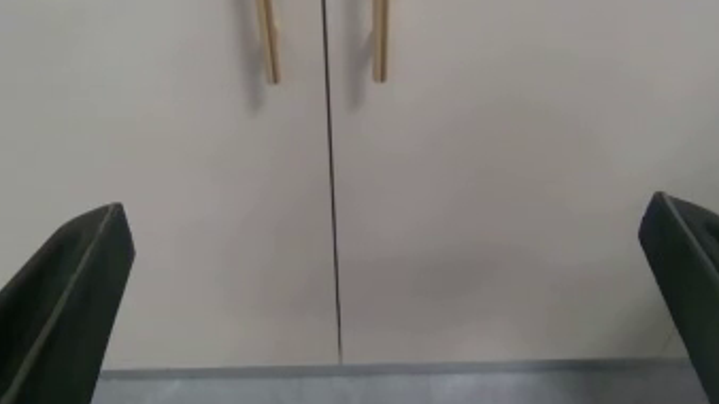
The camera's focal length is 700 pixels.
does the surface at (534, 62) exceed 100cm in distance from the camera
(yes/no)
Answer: no
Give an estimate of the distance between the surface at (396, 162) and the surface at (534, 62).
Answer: The distance of the surface at (396, 162) from the surface at (534, 62) is about 13.9cm.
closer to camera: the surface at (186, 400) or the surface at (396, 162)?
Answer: In the depth comparison of the surface at (186, 400) and the surface at (396, 162), the closer one is the surface at (396, 162).
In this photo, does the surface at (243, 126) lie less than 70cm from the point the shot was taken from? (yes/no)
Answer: yes
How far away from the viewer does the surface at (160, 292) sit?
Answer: From the lens, the surface at (160, 292) is about 71.6cm away.
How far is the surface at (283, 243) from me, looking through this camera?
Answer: The photo places the surface at (283, 243) at a depth of 66.7cm.
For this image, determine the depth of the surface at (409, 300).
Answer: In camera coordinates, the surface at (409, 300) has a depth of 74.6cm.
